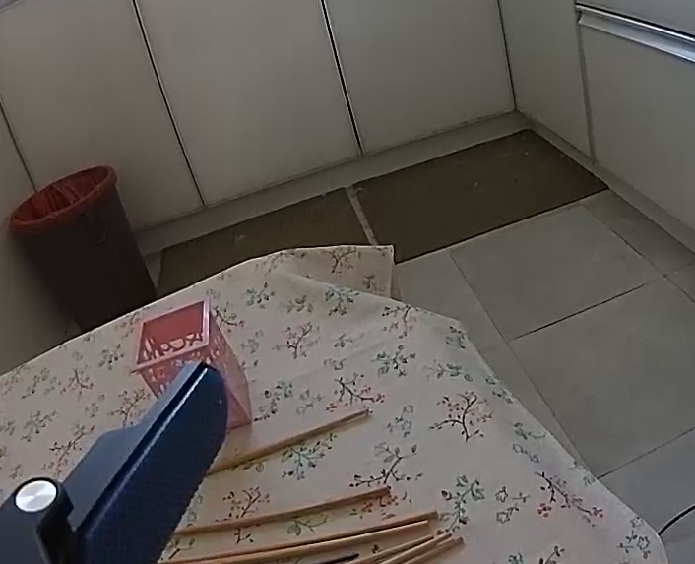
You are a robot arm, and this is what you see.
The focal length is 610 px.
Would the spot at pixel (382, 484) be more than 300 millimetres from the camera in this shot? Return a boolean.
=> true
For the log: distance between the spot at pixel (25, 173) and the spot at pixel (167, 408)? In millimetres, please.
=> approx. 1451 millimetres
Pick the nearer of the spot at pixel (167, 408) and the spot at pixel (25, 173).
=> the spot at pixel (167, 408)
